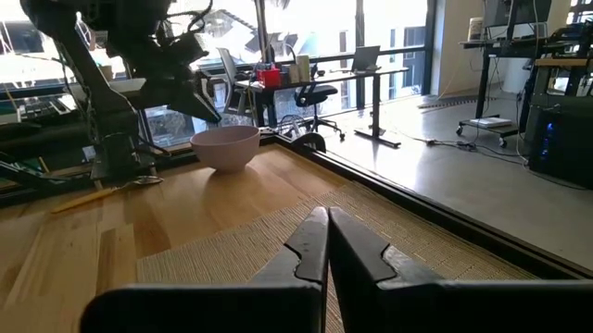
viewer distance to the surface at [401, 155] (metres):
3.07
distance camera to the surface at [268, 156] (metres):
0.74
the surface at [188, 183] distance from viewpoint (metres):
0.62
